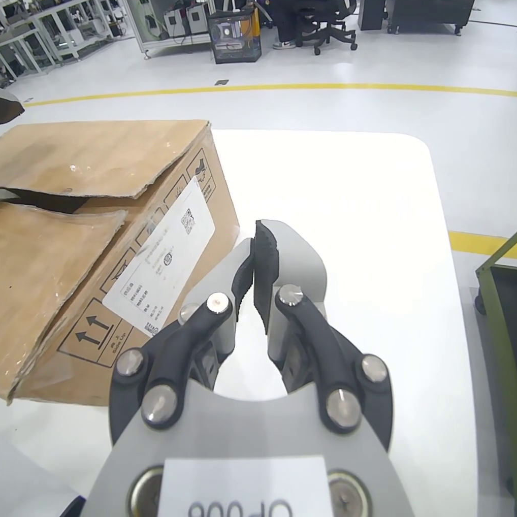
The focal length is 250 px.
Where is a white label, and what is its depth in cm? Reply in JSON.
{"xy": [164, 265], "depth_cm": 20.1}
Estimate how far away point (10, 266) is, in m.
0.151
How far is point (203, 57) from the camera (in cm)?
271.9
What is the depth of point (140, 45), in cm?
295.9
